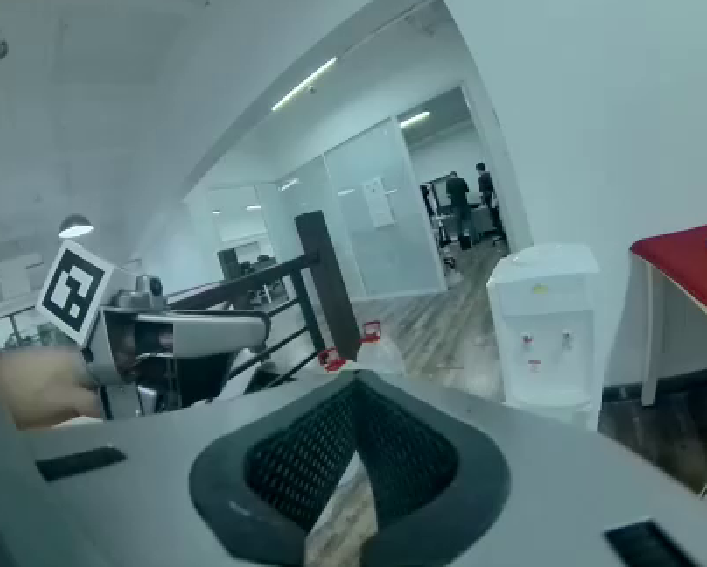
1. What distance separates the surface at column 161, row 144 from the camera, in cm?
237.5 cm
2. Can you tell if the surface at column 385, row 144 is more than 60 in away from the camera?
yes
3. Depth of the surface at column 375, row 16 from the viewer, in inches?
37.4 in
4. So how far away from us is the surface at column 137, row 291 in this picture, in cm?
20.4 cm
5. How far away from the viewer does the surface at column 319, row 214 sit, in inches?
65.6 in
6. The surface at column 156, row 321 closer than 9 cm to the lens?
no
